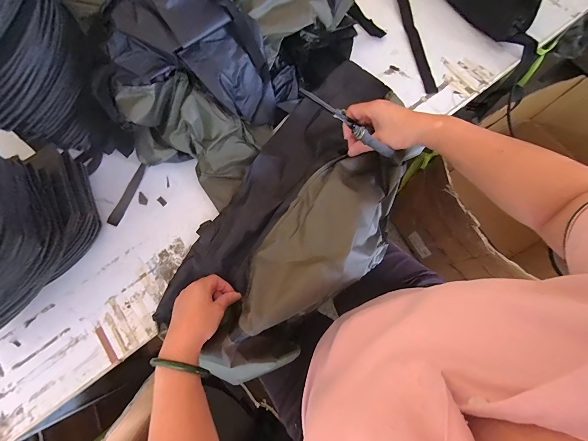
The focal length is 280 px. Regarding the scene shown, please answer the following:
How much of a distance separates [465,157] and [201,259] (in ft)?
1.375

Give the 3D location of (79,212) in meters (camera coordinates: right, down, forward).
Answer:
(-0.342, -0.013, 0.440)

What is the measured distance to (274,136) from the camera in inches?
20.00

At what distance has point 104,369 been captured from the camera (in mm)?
431

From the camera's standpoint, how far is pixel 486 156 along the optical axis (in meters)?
0.360

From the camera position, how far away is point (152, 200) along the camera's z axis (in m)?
0.504

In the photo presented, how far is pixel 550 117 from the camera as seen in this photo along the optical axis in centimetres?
94.8

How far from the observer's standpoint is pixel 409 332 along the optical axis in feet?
0.880

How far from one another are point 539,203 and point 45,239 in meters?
0.661

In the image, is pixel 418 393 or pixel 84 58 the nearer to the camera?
pixel 418 393

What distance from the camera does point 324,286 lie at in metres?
0.410

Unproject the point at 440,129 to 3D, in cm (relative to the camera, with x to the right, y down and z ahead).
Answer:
(19.5, -12.2, 36.9)

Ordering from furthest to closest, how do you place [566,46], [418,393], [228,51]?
1. [566,46]
2. [228,51]
3. [418,393]

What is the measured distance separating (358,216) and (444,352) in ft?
0.731

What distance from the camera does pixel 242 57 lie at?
1.431ft

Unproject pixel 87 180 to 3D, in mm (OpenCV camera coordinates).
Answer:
(-362, -71, 483)

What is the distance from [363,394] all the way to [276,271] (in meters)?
0.195

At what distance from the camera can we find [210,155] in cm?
47.2

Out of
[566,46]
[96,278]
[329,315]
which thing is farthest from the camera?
[566,46]

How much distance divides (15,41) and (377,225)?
0.602 metres

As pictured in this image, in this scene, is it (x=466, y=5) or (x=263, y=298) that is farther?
(x=466, y=5)

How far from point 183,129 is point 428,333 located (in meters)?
0.453

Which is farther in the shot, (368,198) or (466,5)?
(466,5)
